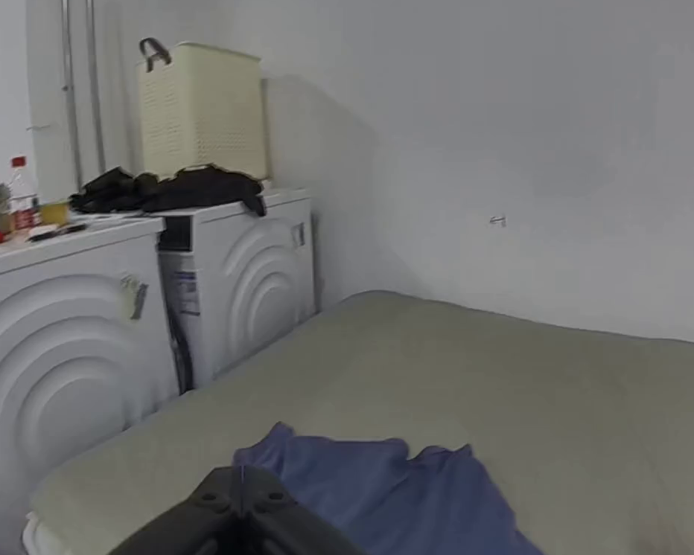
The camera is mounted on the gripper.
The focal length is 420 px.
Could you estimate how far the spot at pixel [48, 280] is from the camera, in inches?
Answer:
Somewhere near 22.2 inches.
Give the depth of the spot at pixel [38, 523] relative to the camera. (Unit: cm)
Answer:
That's 41.3 centimetres.
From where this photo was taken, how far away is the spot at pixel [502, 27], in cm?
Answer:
Its depth is about 107.8 centimetres.
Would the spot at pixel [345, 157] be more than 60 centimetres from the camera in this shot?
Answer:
yes
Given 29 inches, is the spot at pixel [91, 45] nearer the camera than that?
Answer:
no
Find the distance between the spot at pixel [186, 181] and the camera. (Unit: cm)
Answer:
The camera is 100.6 centimetres from the spot at pixel [186, 181].
